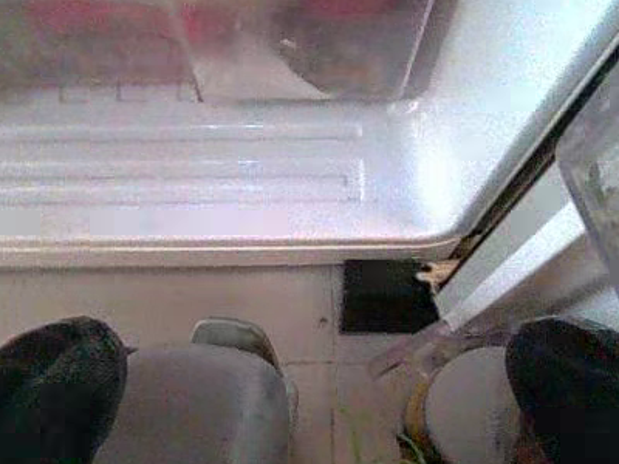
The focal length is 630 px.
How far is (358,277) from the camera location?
1.946ft

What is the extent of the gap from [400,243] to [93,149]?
28.3cm

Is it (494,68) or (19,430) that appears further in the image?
(494,68)

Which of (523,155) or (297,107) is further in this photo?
(297,107)

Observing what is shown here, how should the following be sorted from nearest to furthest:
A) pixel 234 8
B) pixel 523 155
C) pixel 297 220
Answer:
pixel 523 155 → pixel 234 8 → pixel 297 220

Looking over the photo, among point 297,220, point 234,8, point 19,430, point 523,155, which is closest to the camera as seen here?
point 19,430

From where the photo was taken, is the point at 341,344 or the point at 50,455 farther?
the point at 341,344

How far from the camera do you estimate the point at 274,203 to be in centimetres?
54.3

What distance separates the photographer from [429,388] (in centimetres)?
43.3

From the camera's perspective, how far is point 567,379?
0.09m

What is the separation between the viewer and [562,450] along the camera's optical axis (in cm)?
8.9

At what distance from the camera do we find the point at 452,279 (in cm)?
51.5

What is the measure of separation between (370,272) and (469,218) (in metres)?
0.14

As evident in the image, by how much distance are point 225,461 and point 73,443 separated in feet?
0.19

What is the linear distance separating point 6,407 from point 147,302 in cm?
55.0

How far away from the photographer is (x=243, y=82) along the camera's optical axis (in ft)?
1.74

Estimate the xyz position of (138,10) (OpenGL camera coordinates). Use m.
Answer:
(-0.122, 0.156, -0.451)

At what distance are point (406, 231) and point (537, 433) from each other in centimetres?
44.1

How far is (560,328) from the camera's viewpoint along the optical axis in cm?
9.5

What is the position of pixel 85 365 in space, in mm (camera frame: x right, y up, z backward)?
(-32, -19, -87)

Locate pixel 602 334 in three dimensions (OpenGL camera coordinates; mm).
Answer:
(41, -15, -89)

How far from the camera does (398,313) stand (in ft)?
1.96

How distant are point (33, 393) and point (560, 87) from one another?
294 mm
